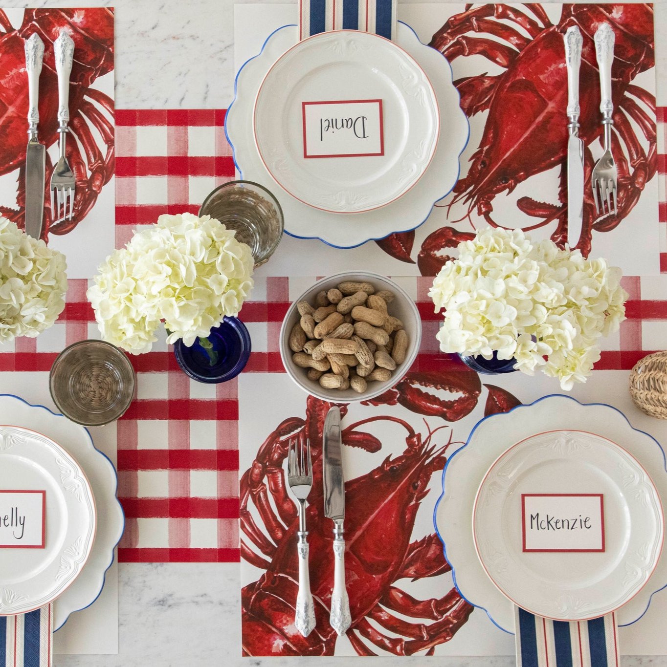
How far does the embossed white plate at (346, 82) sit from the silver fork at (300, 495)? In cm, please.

45.5 cm

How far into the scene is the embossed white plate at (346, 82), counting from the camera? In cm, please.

91.6 cm

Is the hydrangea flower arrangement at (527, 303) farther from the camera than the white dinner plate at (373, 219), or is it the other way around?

The white dinner plate

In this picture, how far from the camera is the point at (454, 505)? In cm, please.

89.6 cm

